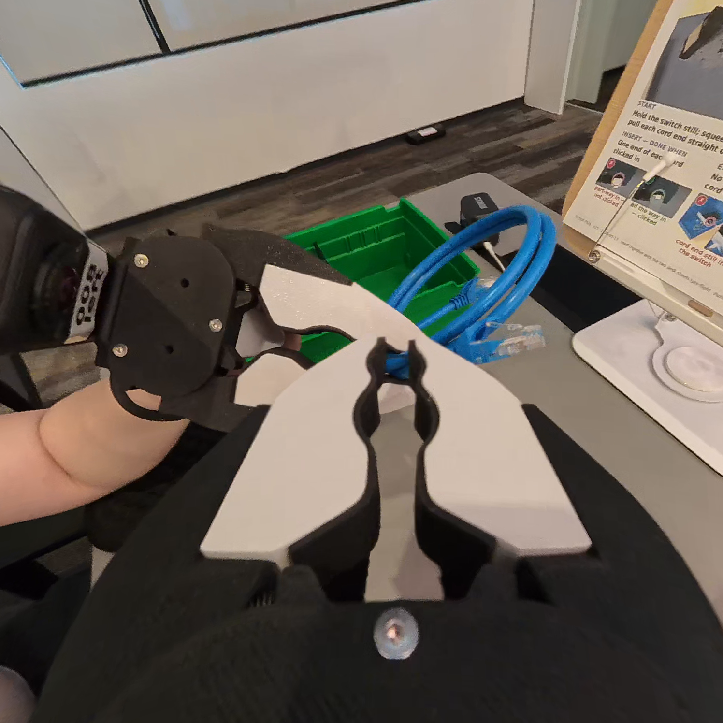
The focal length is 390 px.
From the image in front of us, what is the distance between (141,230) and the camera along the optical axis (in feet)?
8.58

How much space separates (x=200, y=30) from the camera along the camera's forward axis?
7.336 feet

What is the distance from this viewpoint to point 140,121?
234.6cm

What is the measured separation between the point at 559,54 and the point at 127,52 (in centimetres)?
270.6

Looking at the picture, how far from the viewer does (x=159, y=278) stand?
7.21 inches

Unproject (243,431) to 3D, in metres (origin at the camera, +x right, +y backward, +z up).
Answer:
(-0.025, -0.091, -0.016)

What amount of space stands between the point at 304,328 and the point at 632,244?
0.31m

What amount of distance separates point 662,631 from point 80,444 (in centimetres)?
38.1

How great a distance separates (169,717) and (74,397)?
1.163 ft

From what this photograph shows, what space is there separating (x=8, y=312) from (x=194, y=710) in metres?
0.11

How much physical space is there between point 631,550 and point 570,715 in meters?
0.03

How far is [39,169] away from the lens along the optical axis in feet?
7.65

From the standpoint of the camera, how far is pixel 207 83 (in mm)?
2342

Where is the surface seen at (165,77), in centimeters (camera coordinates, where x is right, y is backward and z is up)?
(-103.8, -226.7, 154.8)

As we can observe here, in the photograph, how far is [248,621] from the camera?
2.10 inches

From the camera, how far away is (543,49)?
270.5 centimetres

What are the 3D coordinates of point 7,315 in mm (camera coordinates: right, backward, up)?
(-88, -109, 11)

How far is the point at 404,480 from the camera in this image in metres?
0.39
